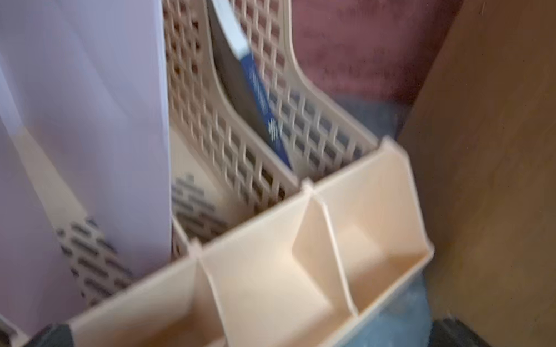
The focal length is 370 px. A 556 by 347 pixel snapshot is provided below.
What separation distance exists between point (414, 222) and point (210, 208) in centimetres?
16.3

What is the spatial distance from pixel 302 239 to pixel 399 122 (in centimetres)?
26.0

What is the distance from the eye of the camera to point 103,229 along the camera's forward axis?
285 mm

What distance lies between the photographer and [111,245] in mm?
287

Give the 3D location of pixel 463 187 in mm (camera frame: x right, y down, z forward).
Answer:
(133, 7, 284)

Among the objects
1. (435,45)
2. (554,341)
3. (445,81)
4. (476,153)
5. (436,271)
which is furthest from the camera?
(435,45)

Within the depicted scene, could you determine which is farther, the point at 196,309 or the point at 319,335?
the point at 319,335

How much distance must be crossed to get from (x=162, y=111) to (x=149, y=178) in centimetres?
5.1

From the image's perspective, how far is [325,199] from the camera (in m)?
0.252

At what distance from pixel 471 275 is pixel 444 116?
12.7 cm

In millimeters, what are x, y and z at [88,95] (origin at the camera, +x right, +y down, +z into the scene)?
(-102, -40, 191)

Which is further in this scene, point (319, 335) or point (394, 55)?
point (394, 55)

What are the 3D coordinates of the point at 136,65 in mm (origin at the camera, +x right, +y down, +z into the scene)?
(-56, -40, 139)

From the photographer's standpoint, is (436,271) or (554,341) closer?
(554,341)

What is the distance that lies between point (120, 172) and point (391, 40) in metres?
0.382

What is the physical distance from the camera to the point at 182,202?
0.326 metres

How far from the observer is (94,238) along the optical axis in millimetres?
289

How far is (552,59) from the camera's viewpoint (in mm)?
211

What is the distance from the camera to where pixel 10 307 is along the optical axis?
14.4 cm

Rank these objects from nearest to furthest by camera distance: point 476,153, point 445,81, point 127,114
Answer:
point 127,114, point 476,153, point 445,81

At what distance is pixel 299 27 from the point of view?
45.4 cm

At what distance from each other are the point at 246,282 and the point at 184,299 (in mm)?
56

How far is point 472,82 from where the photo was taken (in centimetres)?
28.9
